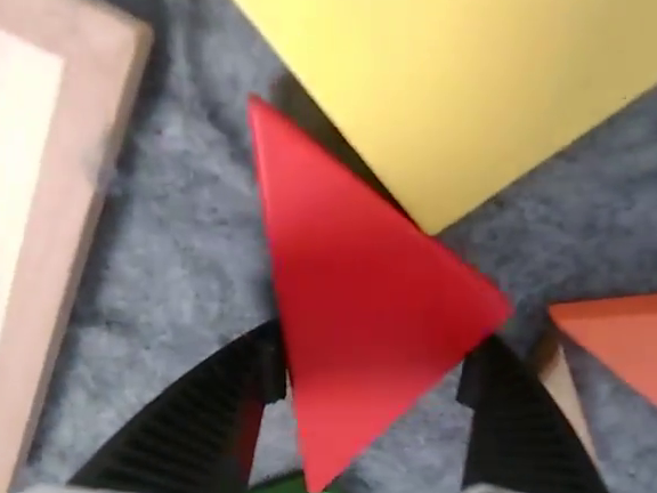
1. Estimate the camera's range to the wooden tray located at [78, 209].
0.092 m.
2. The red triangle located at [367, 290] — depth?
0.101 m.
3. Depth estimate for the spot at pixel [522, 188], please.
0.101 m.
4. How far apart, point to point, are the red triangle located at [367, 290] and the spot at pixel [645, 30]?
0.063 m.
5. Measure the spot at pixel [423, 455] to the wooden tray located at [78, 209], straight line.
0.100 m.
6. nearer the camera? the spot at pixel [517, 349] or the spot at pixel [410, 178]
The spot at pixel [410, 178].
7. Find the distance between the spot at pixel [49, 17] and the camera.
0.078 m.
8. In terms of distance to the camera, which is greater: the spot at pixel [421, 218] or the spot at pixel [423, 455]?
The spot at pixel [423, 455].
